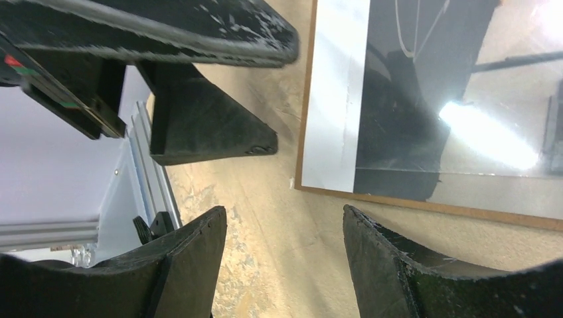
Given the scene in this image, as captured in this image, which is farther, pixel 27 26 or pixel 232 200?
pixel 232 200

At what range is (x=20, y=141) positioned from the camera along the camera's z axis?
39.5cm

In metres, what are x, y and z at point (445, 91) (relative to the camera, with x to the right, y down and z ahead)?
(0.068, -0.031, 0.123)

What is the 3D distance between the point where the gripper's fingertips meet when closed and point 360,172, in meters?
0.045

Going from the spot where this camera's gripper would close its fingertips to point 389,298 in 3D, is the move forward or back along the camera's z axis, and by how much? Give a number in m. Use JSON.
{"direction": "back", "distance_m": 0.066}

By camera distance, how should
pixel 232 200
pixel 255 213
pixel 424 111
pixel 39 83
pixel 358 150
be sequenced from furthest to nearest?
pixel 232 200, pixel 255 213, pixel 358 150, pixel 424 111, pixel 39 83

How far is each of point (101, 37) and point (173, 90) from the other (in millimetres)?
106

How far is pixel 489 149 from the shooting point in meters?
0.110

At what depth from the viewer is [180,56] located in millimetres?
87

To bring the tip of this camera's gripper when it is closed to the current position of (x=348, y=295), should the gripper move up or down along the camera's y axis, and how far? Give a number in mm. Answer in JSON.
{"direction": "down", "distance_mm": 45}

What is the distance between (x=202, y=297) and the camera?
108mm

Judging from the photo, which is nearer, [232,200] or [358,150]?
[358,150]

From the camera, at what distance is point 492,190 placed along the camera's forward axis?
108 mm

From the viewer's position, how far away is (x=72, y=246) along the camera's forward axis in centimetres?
53.8

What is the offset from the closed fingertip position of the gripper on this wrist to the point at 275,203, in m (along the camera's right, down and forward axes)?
(-0.006, 0.002, 0.054)

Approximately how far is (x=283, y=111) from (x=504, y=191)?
5.36 inches

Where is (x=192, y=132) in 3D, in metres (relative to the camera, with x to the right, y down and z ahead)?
(-0.057, -0.018, 0.175)

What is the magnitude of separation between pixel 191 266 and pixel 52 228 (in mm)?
580

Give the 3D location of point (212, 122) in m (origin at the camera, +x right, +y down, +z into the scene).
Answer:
(-0.046, -0.025, 0.177)

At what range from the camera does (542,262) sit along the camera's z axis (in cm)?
9.8

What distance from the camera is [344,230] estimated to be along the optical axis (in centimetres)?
14.5

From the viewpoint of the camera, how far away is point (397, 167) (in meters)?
0.136

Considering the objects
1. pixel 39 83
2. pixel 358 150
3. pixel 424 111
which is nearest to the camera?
pixel 39 83

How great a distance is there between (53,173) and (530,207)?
577 millimetres

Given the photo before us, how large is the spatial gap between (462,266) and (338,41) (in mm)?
139

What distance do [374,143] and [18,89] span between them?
1.427 feet

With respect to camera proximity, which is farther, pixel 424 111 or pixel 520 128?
pixel 424 111
